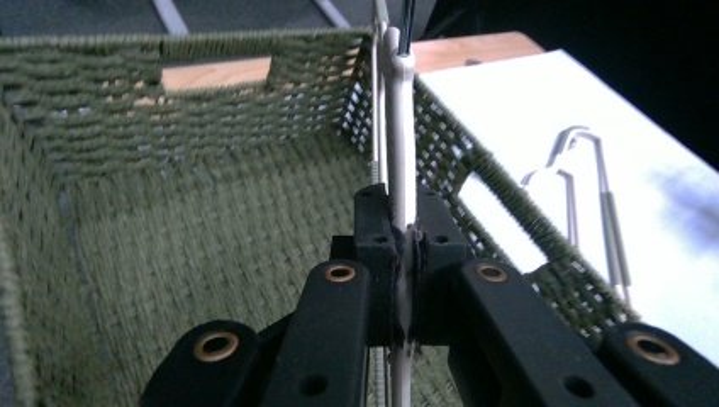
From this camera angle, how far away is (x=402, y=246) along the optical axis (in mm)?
87

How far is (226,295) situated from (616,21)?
1492 mm

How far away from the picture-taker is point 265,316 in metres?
0.263

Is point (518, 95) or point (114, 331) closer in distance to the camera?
point (114, 331)

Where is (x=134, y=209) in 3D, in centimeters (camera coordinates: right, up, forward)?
(-17.1, -0.4, 27.8)

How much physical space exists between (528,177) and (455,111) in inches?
5.08

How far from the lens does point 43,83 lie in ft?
0.694

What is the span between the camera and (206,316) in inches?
9.91

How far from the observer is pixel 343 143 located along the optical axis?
0.382 m

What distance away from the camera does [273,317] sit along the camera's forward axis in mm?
264

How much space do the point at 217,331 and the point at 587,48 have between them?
1.595 metres

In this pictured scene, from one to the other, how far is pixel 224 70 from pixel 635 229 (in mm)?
537

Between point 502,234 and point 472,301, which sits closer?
point 472,301

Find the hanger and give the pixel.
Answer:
(399, 111)

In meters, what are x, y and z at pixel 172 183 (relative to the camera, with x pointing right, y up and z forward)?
(-0.153, 0.016, 0.300)

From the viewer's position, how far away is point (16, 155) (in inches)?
7.47

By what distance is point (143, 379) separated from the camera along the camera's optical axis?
221mm
